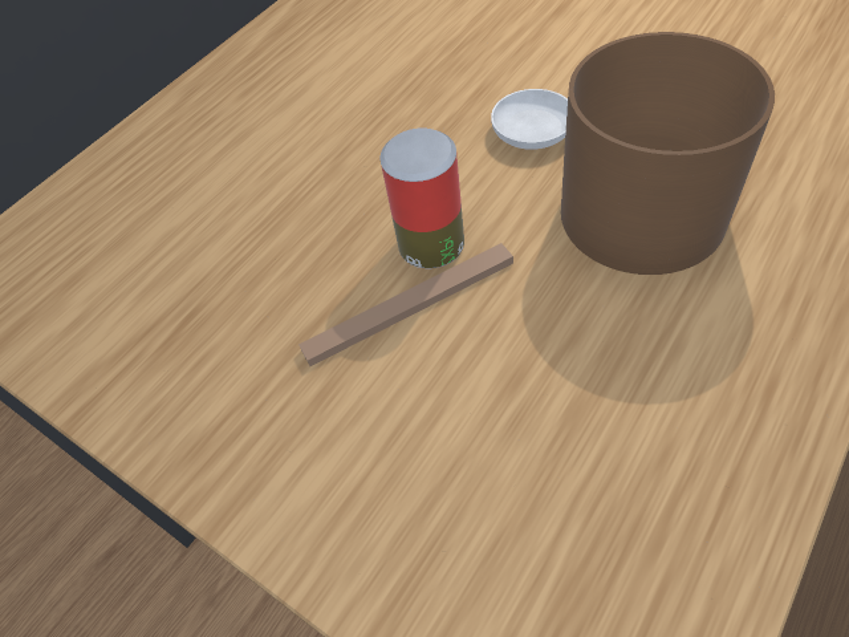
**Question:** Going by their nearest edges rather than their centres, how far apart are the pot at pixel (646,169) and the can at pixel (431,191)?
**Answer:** Around 9.8cm.

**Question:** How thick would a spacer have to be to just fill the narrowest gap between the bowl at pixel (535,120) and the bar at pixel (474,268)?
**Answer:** Around 13.2cm.

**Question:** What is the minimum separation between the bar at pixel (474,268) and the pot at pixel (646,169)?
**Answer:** Around 6.2cm.

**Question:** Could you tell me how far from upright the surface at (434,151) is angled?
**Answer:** Around 90 deg.

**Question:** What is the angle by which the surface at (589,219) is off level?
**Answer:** Around 89 deg.

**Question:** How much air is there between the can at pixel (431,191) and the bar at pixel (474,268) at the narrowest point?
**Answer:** Around 1.1cm.

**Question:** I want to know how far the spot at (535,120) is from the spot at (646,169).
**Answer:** Around 26.2cm.

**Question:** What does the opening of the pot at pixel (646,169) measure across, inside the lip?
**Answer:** Around 15.3cm.

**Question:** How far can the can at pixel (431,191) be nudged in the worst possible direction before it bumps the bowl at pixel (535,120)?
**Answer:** Around 11.7cm.

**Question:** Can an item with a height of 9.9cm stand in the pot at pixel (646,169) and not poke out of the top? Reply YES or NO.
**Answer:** YES.

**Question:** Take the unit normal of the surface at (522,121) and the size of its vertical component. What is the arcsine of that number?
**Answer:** Around 90 deg.

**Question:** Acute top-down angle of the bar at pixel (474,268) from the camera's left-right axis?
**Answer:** Around 29 deg.

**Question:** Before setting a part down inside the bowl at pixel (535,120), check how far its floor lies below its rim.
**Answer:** Around 1.8cm.

